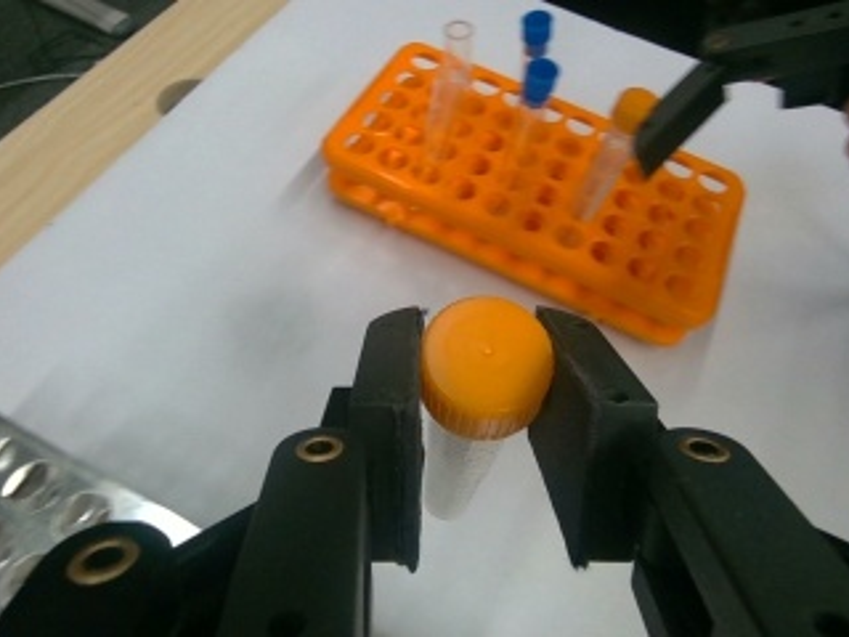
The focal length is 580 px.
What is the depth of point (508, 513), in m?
0.295
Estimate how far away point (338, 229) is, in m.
0.369
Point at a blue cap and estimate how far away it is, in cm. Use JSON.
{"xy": [539, 83], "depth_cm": 26.4}
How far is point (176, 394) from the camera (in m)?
0.307
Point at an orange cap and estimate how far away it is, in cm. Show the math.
Location: (484, 349)
Opposite edges: (488, 298), (488, 439)
Size in the image = 439 − 298 = 141 px
Actual size ≈ 2.3 cm
Depth = focal length × actual size ÷ size in the image = 580 × 2.3 ÷ 141 = 9.5 cm
